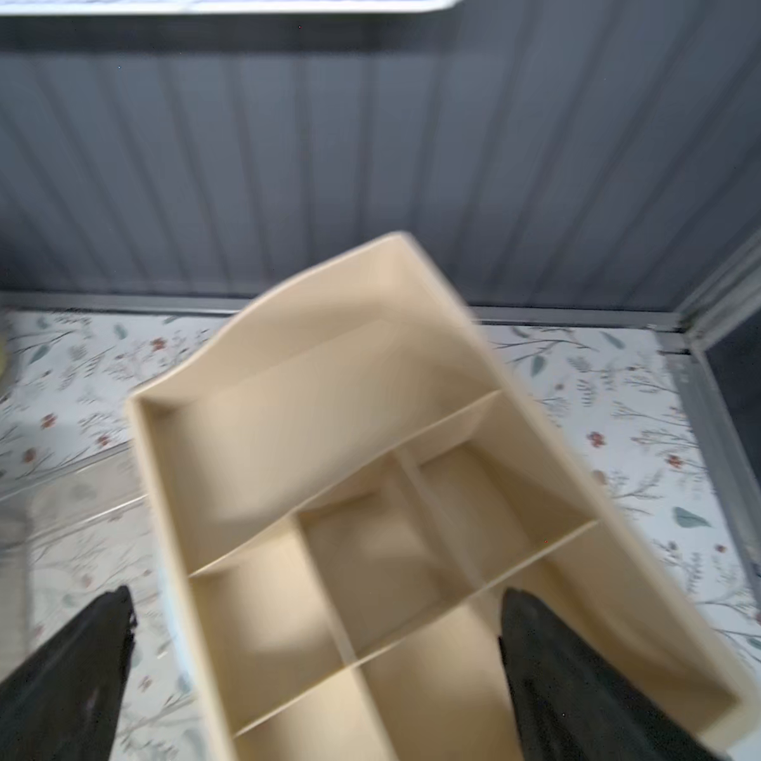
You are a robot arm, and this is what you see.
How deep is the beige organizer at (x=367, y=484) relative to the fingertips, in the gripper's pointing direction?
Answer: around 9cm
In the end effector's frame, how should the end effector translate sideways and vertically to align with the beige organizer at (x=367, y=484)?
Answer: 2cm right, then 4cm down
